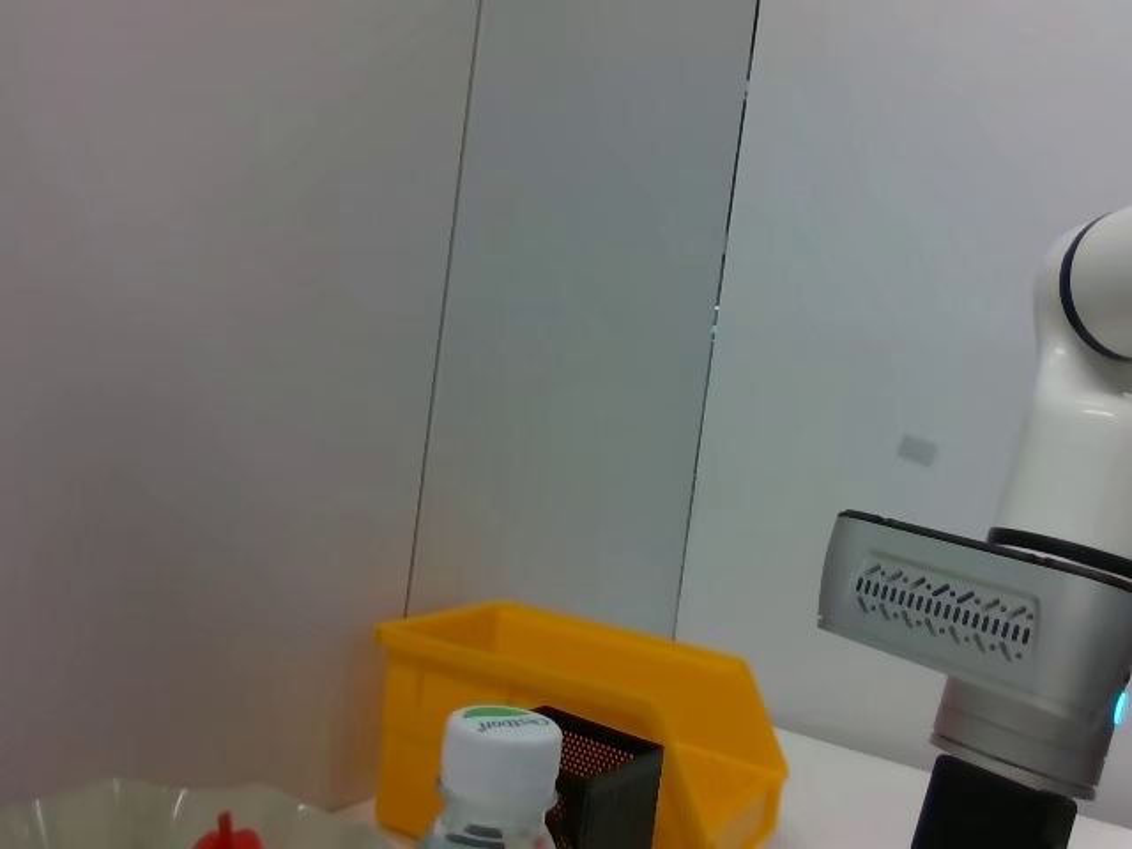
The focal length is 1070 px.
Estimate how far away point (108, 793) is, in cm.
50.5
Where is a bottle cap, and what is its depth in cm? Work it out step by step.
Position in the image: (499, 734)
Edges: (444, 751), (557, 763)
Size in pixels = √((557 - 444)² + (763 - 751)²) = 114 px
True size ≈ 3.0 cm
Distance from the camera = focal length · true size / size in pixels = 1070 · 3.0 / 114 = 28.2 cm
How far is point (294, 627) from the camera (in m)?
0.608
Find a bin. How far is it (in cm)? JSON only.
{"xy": [584, 681], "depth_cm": 56.2}
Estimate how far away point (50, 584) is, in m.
0.482
